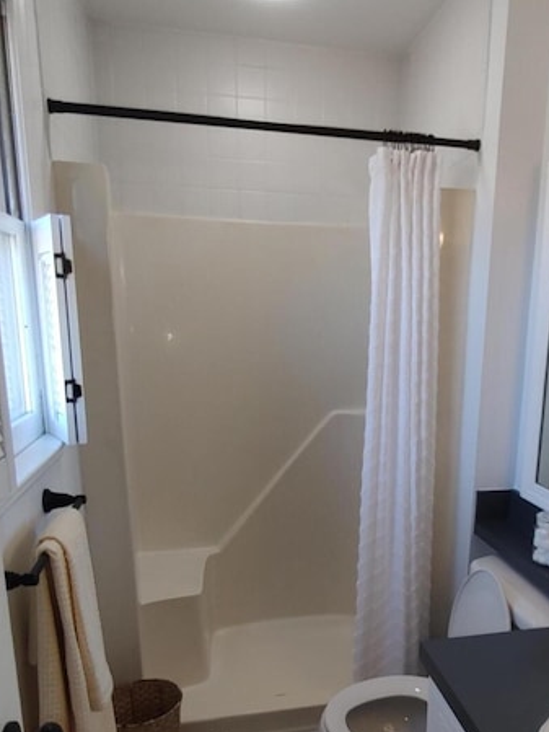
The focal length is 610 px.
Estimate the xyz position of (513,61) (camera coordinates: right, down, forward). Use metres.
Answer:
(0.68, -0.83, 1.79)

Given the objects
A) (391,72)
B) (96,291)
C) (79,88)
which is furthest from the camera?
(391,72)

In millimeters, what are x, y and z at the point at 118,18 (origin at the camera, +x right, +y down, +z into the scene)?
(-555, -1270, 2689)

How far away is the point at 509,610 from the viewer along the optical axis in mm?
1382

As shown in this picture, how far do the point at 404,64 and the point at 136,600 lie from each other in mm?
2396

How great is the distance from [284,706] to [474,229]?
1.73 m

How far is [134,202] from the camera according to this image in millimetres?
2801

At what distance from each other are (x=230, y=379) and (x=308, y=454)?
47cm

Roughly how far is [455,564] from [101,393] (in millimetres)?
1248

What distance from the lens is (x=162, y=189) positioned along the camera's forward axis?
2812 millimetres

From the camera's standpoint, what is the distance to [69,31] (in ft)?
7.49

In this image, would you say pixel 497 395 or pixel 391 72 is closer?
pixel 497 395

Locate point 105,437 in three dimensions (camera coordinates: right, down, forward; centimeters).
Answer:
(-48, 23, 188)

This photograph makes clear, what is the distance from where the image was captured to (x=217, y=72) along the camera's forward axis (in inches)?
109

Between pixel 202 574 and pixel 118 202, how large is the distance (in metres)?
1.57

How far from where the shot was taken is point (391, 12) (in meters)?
2.41

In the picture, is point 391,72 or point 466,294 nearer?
point 466,294

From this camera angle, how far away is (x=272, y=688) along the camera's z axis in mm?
2144

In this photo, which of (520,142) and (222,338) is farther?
(222,338)

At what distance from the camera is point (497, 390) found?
1837 mm

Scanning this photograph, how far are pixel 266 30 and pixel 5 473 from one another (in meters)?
2.18

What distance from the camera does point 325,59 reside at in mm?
2798

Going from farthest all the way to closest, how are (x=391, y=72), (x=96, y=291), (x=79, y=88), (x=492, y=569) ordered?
(x=391, y=72) → (x=79, y=88) → (x=96, y=291) → (x=492, y=569)
